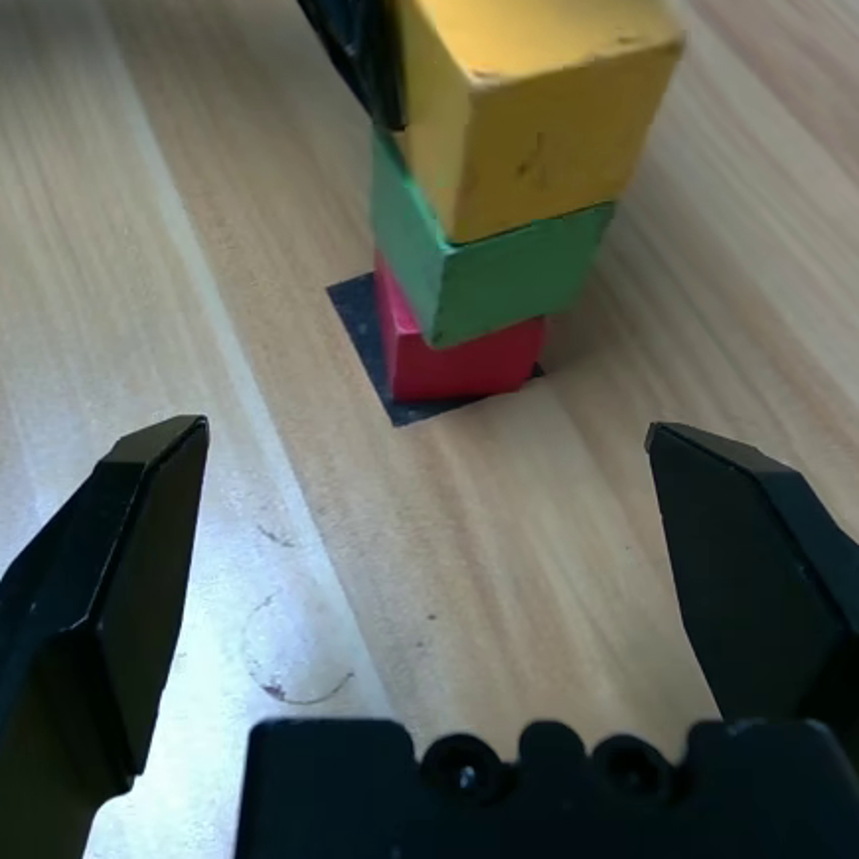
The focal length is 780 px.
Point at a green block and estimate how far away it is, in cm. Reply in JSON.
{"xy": [484, 285], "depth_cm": 18.0}
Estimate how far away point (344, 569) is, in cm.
21.6
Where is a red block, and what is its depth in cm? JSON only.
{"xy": [494, 364], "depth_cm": 22.4}
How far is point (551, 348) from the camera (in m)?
0.249
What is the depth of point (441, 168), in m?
0.157
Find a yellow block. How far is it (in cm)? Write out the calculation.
Location: (542, 48)
Edge pixels: (405, 93), (671, 72)
Apparent size = √((671 - 405)² + (93 - 72)²) = 267 px
Real size ≈ 5.0 cm
Distance = focal length × real size / apparent size = 780 × 5.0 / 267 = 14.6 cm
